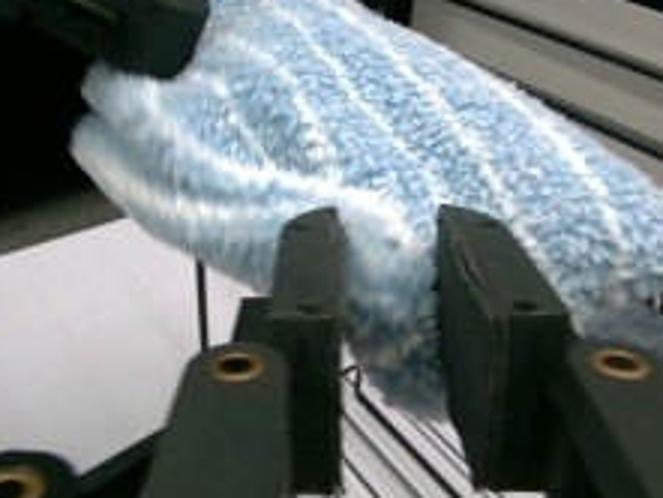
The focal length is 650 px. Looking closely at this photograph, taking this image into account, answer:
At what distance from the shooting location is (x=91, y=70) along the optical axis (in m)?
0.170

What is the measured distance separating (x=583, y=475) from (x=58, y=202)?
171.4 centimetres

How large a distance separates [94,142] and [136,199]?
0.87 inches

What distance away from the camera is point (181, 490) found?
5.0 centimetres

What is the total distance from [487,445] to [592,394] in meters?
0.019

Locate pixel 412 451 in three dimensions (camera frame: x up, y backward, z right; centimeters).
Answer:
(-12.2, -39.9, 4.9)

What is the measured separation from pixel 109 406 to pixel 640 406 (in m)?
0.397

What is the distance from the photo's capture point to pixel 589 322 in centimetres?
10.9

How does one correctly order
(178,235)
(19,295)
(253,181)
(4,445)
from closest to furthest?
(253,181) < (178,235) < (4,445) < (19,295)

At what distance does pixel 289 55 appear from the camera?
161 millimetres

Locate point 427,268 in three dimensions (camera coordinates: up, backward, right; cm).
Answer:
(-0.3, -10.0, 1.5)

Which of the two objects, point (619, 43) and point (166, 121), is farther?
point (619, 43)

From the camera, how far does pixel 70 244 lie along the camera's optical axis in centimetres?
53.3

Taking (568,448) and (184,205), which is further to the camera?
(184,205)

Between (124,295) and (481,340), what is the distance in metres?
0.449

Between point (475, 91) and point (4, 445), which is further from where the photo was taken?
point (4, 445)

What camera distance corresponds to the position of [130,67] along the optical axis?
0.537 ft

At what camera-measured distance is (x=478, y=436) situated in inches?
3.18

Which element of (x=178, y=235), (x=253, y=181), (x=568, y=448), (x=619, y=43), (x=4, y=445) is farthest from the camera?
(x=619, y=43)

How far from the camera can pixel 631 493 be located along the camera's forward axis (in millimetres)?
52

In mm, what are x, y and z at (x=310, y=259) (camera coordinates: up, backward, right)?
(-1, -89, -3)

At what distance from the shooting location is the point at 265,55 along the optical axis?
16.1 cm
